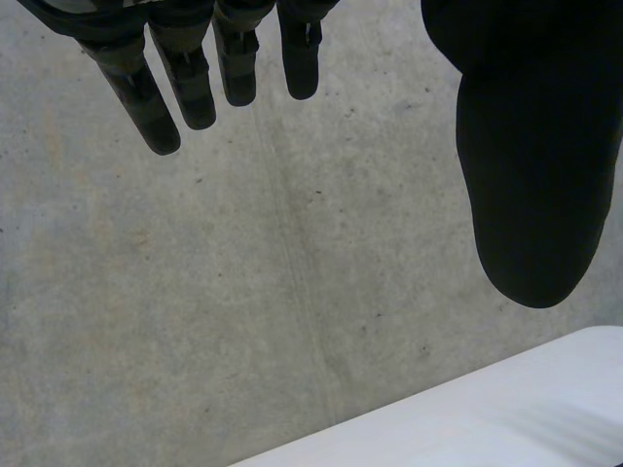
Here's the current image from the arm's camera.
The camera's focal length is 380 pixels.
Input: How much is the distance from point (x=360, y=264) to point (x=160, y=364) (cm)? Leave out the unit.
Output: 39.7
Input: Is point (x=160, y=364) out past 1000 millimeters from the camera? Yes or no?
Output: no
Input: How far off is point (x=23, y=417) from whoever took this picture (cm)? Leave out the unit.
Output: 58.1
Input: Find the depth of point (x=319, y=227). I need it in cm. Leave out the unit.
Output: 72.5
